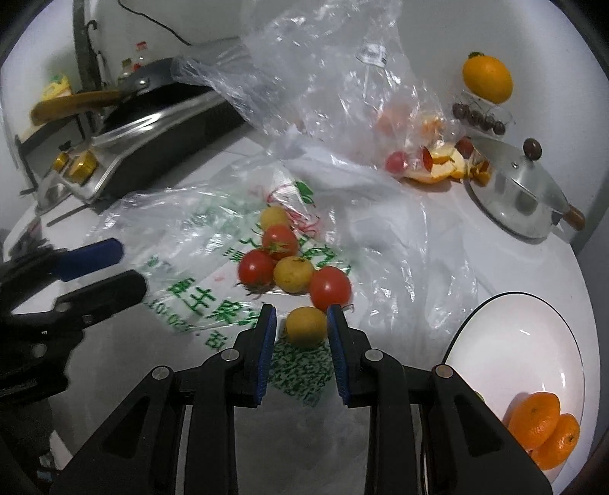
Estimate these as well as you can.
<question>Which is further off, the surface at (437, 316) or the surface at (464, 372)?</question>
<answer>The surface at (437, 316)</answer>
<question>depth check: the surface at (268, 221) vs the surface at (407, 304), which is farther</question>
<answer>The surface at (268, 221)</answer>
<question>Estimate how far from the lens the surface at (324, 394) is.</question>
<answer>~4.6 inches</answer>
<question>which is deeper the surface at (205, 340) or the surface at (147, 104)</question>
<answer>The surface at (147, 104)</answer>
